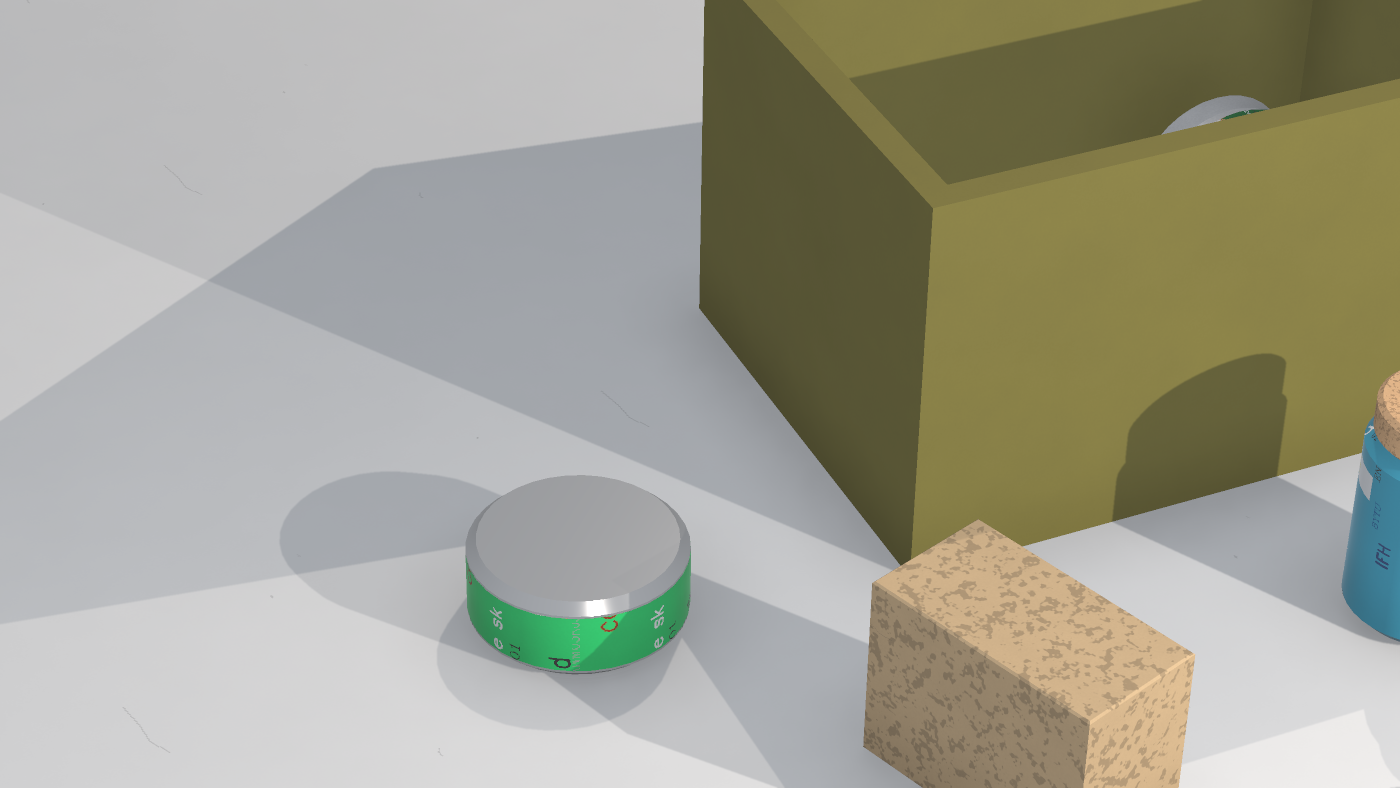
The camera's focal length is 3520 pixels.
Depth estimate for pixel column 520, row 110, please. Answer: 5.4 ft
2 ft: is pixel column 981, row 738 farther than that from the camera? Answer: yes
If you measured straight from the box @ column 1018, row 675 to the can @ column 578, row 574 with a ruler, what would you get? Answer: 0.6 ft
